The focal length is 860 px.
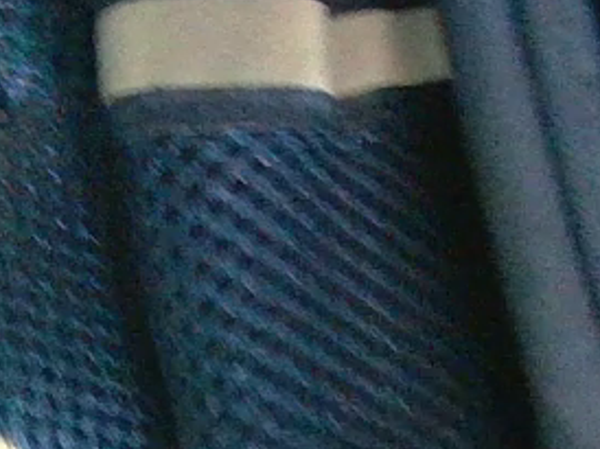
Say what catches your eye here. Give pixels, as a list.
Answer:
- mesh strap (246, 380)

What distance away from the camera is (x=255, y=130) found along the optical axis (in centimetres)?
10.2

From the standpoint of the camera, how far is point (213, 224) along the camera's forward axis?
0.101m

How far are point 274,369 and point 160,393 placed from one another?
21 millimetres

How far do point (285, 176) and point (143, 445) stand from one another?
0.041 m

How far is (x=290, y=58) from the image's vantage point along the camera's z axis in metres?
0.102

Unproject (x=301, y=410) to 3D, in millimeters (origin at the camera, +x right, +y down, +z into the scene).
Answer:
(0, 23, 104)

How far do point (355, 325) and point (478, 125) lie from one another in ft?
0.096

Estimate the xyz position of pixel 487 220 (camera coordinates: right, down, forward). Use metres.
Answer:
(0.024, -0.001, 0.114)

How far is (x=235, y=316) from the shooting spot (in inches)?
4.01

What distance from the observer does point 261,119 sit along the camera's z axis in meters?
0.102

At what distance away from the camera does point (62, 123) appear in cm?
11.3

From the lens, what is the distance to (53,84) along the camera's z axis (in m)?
0.113

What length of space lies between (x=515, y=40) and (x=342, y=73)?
0.84 inches

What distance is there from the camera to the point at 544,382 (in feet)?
0.358
